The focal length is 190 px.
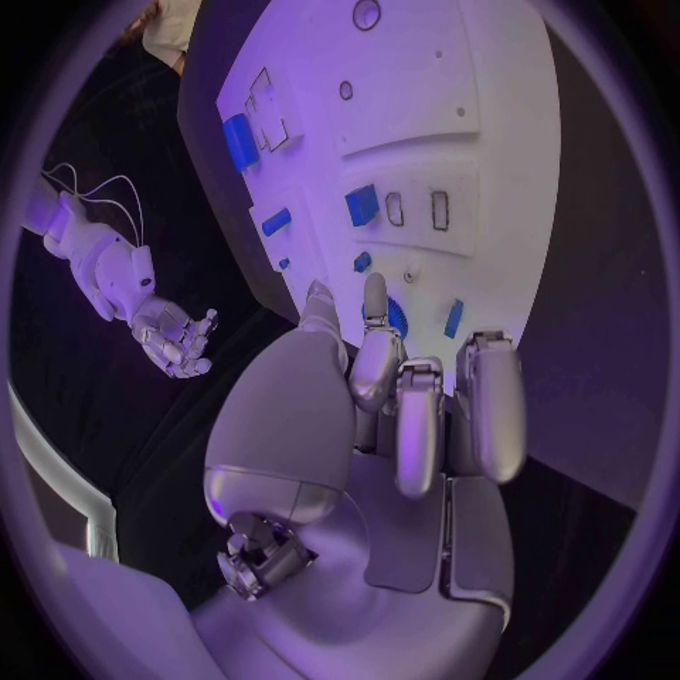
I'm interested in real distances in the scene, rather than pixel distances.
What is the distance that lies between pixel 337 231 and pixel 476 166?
0.480 feet

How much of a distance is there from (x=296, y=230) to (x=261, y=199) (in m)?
0.087

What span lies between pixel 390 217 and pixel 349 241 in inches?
2.48

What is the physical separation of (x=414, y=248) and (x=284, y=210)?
6.31 inches

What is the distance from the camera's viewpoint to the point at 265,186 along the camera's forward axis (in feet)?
0.733

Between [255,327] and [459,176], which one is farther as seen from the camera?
[255,327]

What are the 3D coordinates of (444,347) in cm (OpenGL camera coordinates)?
(11.3, -0.7, -20.1)

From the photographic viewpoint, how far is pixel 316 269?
251 millimetres

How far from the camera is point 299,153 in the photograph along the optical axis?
16.4cm

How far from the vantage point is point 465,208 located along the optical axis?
0.106 meters

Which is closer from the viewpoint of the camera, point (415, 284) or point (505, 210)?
point (505, 210)

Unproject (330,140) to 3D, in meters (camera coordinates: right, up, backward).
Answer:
(-0.011, 0.143, -0.138)

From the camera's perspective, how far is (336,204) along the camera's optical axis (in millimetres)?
179

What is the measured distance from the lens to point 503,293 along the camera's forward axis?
0.402 feet

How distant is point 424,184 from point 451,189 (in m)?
0.020

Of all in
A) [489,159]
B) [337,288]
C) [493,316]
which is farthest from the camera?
[337,288]

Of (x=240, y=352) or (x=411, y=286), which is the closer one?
(x=411, y=286)

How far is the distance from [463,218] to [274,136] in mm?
185

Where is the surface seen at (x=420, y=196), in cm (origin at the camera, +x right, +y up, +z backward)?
(5.7, 8.5, -12.2)

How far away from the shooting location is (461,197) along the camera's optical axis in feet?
0.340

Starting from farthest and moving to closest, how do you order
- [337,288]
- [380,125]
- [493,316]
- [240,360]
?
1. [240,360]
2. [337,288]
3. [493,316]
4. [380,125]

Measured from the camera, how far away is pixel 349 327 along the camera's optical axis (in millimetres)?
310

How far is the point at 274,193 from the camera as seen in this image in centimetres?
22.2
